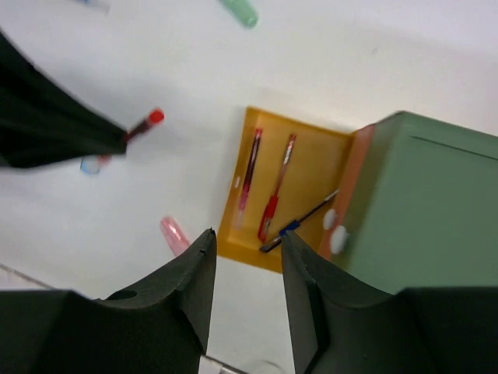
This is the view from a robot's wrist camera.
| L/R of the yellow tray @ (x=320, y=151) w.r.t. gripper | Right. |
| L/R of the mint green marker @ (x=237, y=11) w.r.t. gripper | Left. |
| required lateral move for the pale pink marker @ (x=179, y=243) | Left. |
